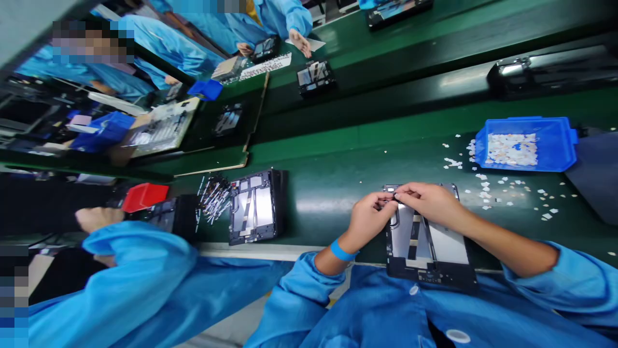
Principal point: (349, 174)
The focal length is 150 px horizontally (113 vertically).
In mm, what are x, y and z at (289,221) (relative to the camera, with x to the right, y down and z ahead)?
(-173, 181, 441)

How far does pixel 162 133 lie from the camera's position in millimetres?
884

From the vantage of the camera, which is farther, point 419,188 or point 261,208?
point 261,208

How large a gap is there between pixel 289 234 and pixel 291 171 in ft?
0.814

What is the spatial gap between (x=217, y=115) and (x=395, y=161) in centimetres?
90.1

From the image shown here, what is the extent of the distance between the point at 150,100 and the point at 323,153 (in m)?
1.624

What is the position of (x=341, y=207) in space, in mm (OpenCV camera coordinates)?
(-20, 120, 412)

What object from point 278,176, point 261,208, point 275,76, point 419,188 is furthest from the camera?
point 275,76

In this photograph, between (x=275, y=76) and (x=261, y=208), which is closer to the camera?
(x=261, y=208)

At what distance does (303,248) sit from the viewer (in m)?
0.423

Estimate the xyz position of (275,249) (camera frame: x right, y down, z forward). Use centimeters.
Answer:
(-21.3, 28.7, 44.2)

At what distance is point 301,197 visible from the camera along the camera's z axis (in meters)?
0.464

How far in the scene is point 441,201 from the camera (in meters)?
0.262

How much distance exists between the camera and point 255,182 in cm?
46.5

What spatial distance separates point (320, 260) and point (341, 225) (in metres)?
0.112

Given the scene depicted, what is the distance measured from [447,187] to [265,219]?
0.459 meters

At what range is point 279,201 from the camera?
1.446ft

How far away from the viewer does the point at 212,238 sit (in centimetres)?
53.4

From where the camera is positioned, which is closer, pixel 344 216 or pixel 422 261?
pixel 422 261

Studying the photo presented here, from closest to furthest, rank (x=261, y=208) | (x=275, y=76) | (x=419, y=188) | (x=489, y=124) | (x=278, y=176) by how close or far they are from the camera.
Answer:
(x=419, y=188)
(x=489, y=124)
(x=261, y=208)
(x=278, y=176)
(x=275, y=76)

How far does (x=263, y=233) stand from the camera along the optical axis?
1.298 feet

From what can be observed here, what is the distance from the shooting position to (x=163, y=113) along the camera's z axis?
964 mm

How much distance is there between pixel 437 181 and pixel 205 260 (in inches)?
36.21
